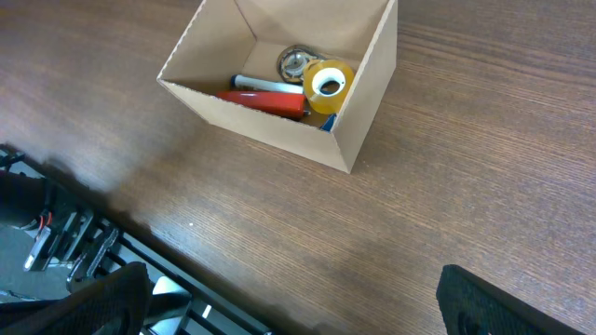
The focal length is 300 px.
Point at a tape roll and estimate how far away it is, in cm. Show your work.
Position in the image: (328, 73)
Opposite edges: (313, 110), (335, 61)
Span in the image = sqrt((335 - 313)**2 + (110 - 61)**2) = 54 px
Physical span ~ 5.7 cm
Depth = focal length * physical span / span in the image = 300 * 5.7 / 54 = 31.7 cm
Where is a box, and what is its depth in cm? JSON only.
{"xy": [240, 31], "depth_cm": 36.8}
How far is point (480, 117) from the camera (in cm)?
29.2
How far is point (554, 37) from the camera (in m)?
0.29
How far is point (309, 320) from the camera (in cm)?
28.0
